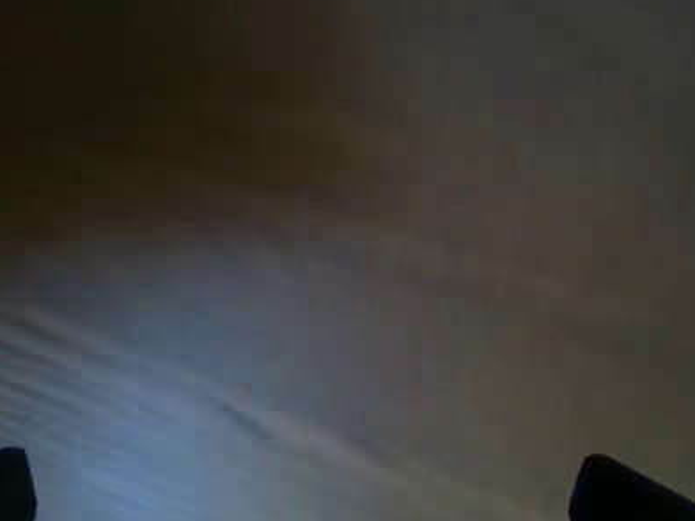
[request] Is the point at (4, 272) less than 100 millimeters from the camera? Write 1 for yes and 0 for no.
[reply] 0
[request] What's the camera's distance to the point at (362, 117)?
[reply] Approximately 254 millimeters.
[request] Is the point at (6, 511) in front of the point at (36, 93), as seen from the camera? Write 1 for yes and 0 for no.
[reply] 1
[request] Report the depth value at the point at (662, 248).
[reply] It's about 319 millimeters away.
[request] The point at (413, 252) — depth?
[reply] 265 millimeters, roughly.
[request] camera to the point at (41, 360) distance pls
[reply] 208 millimeters or so.
